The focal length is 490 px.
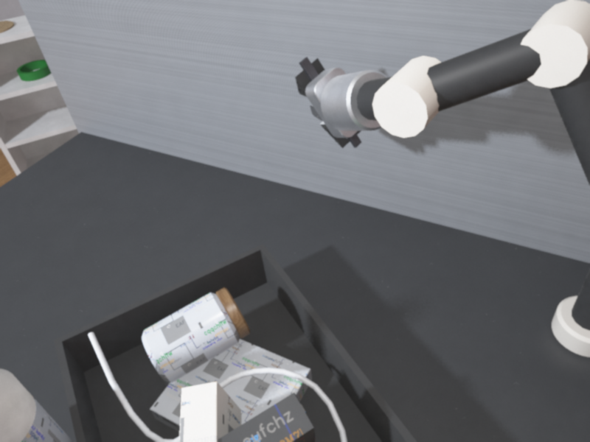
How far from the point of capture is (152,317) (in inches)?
26.74

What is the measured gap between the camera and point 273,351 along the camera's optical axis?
0.666 metres

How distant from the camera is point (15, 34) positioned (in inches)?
52.74

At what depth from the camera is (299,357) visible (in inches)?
25.81

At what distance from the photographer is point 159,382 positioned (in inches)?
25.54

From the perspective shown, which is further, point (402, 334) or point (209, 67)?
point (209, 67)

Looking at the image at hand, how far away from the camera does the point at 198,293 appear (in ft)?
2.291

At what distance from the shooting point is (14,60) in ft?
4.967

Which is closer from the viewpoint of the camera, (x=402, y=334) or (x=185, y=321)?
(x=185, y=321)

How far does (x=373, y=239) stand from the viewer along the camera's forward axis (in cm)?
81.1

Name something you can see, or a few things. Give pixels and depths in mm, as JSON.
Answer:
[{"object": "jar", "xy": [195, 335], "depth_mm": 593}]

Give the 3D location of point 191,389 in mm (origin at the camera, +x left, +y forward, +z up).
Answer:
(102, 487, -166)

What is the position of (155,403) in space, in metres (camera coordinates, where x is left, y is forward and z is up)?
(0.168, 0.598, -0.221)

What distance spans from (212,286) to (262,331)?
0.314 feet

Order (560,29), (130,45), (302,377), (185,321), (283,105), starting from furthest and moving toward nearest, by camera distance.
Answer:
1. (130,45)
2. (283,105)
3. (185,321)
4. (302,377)
5. (560,29)

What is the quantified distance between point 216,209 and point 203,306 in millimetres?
325

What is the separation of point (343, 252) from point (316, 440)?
1.011 ft
